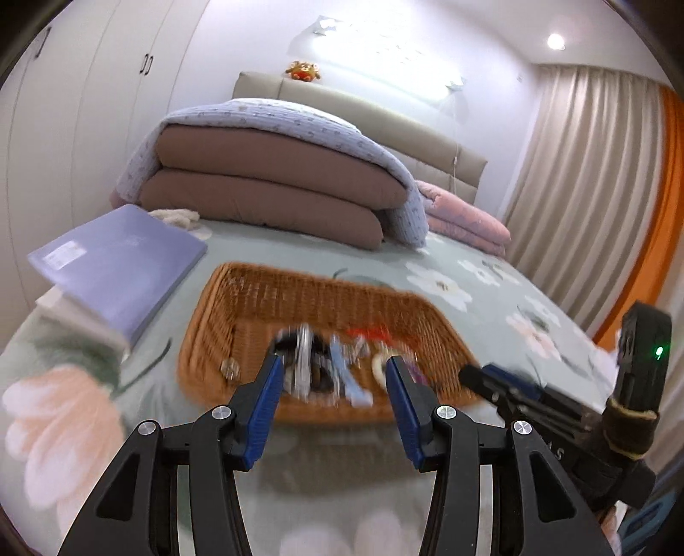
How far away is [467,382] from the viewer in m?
0.17

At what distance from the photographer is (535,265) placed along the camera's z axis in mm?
1624

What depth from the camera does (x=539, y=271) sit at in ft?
5.18

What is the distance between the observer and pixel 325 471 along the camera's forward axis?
0.18 metres

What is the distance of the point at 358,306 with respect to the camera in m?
0.34

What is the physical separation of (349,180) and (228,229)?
0.30 m

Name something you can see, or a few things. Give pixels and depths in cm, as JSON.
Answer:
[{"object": "brown wicker basket", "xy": [257, 295], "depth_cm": 29.9}, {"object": "lavender flat box", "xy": [124, 261], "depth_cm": 25.2}]

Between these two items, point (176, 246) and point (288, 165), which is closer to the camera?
point (176, 246)

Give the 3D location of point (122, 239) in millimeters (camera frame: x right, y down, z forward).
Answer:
(-300, -74, 275)

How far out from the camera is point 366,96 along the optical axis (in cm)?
146.2

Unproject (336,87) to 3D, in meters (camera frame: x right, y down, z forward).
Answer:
(-0.001, -1.392, 1.400)

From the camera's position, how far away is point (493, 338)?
0.47 m

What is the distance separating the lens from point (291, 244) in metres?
0.55

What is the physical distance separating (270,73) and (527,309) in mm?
1930

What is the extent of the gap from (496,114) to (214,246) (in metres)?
2.43

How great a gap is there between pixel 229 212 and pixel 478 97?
7.276ft

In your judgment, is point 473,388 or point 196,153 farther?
point 196,153

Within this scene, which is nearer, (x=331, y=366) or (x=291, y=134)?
(x=331, y=366)
